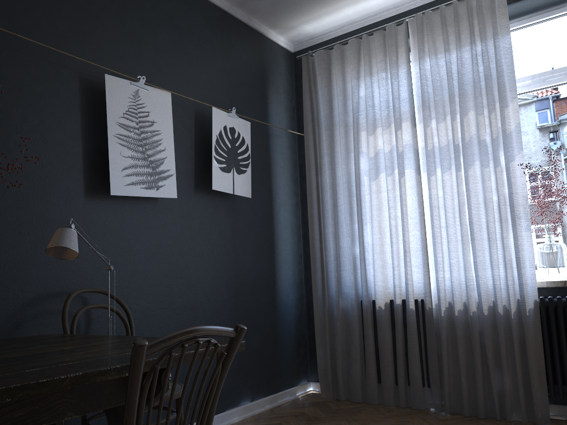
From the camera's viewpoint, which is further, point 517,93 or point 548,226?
point 517,93

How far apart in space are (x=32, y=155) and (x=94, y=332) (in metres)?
0.93

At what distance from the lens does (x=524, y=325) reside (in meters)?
2.97

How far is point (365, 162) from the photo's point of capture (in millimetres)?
3757

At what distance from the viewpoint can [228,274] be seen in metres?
3.40

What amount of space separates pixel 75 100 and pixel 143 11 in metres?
0.83

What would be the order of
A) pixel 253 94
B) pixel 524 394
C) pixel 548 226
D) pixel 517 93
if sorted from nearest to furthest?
pixel 524 394
pixel 548 226
pixel 517 93
pixel 253 94

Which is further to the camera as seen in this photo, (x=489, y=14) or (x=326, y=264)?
(x=326, y=264)

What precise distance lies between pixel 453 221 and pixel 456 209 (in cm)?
9

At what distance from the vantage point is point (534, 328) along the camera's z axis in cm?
296

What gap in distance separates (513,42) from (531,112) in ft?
1.76

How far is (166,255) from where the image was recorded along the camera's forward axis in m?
2.96

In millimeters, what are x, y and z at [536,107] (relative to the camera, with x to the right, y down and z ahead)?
(1761, -784, 3413)

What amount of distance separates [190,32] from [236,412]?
259 centimetres

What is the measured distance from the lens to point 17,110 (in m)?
2.32

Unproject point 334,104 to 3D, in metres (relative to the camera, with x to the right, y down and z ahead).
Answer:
(0.41, -0.93, 3.96)

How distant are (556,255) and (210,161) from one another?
91.2 inches

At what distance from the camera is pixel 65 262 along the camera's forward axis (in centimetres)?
243

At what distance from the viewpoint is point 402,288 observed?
11.5 feet

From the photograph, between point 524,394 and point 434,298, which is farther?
point 434,298

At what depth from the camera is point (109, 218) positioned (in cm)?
267

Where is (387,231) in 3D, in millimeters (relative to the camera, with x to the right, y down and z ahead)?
(768, 79, 3611)

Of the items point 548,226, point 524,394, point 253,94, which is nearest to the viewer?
point 524,394
